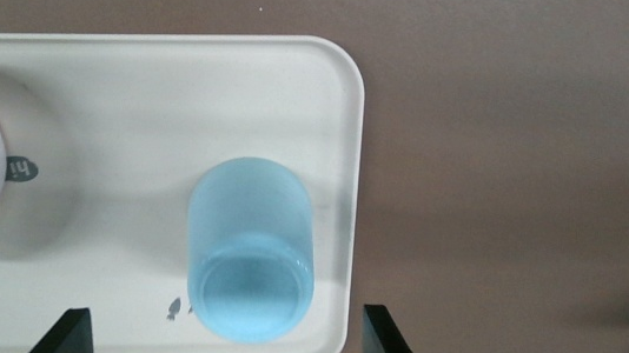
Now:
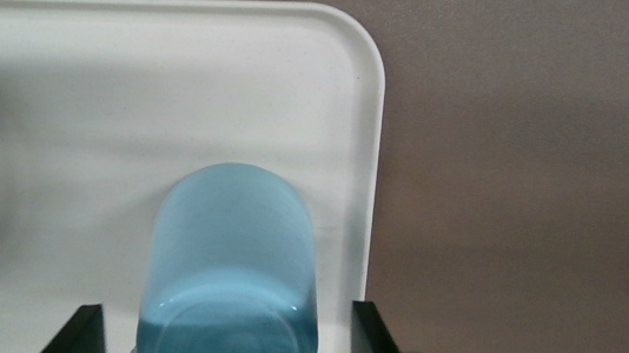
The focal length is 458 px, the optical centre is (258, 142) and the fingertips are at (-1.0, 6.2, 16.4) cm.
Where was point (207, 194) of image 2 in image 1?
[231, 181]
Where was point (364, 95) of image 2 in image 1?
[349, 103]
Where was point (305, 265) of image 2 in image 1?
[305, 231]
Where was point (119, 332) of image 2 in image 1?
[163, 289]
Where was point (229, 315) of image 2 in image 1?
[251, 265]
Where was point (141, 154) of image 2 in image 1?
[178, 151]
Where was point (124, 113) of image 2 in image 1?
[164, 120]
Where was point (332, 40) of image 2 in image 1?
[324, 61]
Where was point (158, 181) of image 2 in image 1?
[190, 172]
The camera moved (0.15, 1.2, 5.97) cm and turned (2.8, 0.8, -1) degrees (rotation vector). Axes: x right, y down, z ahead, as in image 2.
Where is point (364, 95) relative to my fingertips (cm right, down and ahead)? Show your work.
Same point in image 1: (349, 103)
Lens distortion: small
Corrected for the turn = (349, 103) rotated by (-2.8, -0.8, 1) degrees = (343, 127)
Parallax in y = 127 − 95 = 32 px
Pixels from centre = 127 − 142 = -15 px
Depth = (focal length × move down − pixels from centre × move ahead) ÷ parallax = (458 × 1.2 − (-15) × 5.97) ÷ 32 = (549.6 − (-89.55)) ÷ 32 = 639.15 ÷ 32 = 20.0 cm
Right of the camera = (x − centre x) × depth ÷ focal length = (364 − 258) × 20.0 ÷ 458 = 4.6 cm
Down from the camera = (y − centre y) × depth ÷ focal length = (95 − 142) × 20.0 ÷ 458 = -2.1 cm
From the fingertips = (right, down, depth) − fingertips = (4.6, -2.1, 20.0) − (-1.0, 6.2, 16.4) = (5.6, -8.3, 3.6) cm
Would closing now pinch that exact spot? no
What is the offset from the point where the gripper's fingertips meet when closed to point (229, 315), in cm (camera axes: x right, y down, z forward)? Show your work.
Same point in image 1: (251, 265)
Lens distortion: small
Corrected for the turn = (251, 265) rotated by (-2.8, -0.8, 1) degrees = (242, 289)
Parallax in y = 289 − 315 = -26 px
Pixels from centre = 289 − 142 = 147 px
Depth = (focal length × move down − pixels from centre × move ahead) ÷ parallax = (458 × 1.2 − 147 × 5.97) ÷ (-26) = (549.6 − 877.59) ÷ (-26) = -327.99 ÷ (-26) = 12.6 cm
Right of the camera = (x − centre x) × depth ÷ focal length = (229 − 258) × 12.6 ÷ 458 = -0.8 cm
Down from the camera = (y − centre y) × depth ÷ focal length = (315 − 142) × 12.6 ÷ 458 = 4.8 cm
From the fingertips = (right, down, depth) − fingertips = (-0.8, 4.8, 12.6) − (-1.0, 6.2, 16.4) = (0.2, -1.4, -3.8) cm
Would closing now pinch that exact spot? maybe
